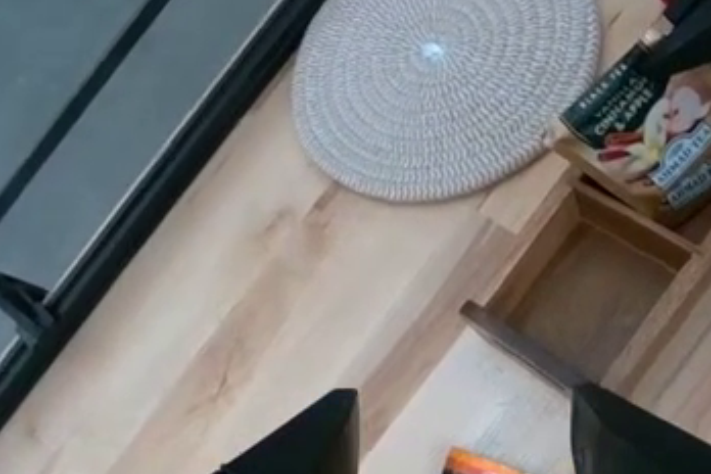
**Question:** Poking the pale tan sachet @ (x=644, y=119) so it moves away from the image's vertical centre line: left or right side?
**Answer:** left

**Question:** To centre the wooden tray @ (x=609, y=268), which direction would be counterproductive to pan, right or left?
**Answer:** left

